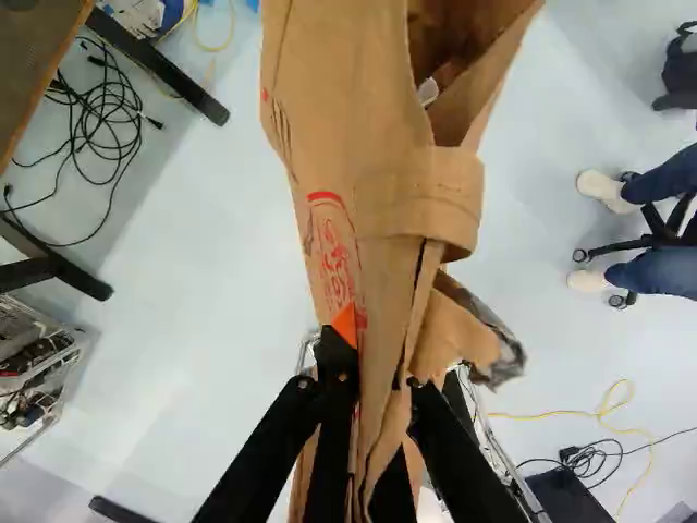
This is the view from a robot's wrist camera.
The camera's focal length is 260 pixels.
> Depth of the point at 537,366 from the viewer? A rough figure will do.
143cm.
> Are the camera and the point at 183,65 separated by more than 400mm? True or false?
True.
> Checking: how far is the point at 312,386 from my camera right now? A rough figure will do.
13cm.
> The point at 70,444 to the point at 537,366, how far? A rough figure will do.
251cm.
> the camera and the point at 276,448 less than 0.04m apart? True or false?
False.
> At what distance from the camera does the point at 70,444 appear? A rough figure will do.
127cm.
